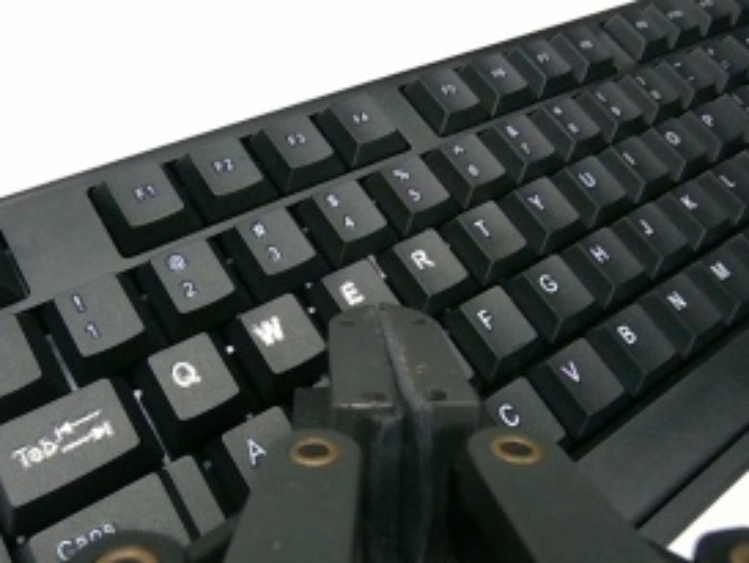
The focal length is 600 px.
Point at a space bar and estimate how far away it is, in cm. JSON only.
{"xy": [657, 451], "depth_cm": 12.3}
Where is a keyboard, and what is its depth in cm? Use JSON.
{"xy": [190, 240], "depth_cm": 12.5}
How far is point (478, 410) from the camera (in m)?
0.075
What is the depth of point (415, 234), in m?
0.139
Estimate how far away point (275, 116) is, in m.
0.146
